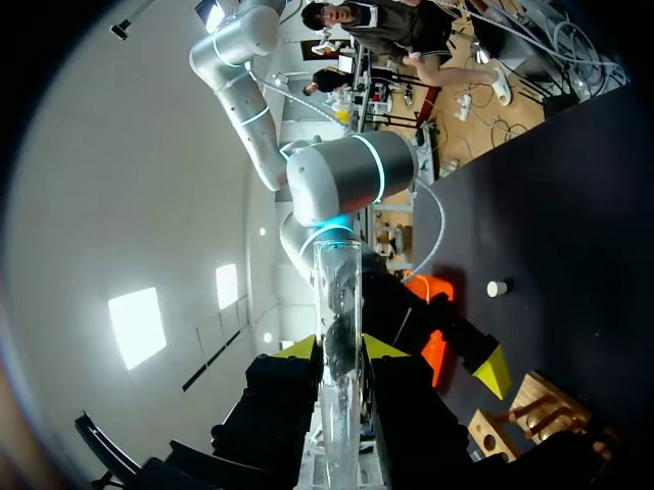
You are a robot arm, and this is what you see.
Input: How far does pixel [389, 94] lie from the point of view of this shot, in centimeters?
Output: 299.8 cm.
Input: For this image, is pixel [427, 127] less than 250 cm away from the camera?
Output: Yep.
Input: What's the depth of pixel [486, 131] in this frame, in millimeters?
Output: About 1023 mm from the camera.
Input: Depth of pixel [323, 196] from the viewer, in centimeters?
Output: Roughly 23.4 cm from the viewpoint.
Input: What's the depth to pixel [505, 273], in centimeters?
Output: I'd say 24.4 cm.
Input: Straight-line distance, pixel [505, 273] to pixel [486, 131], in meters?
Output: I'd say 1.389 m.
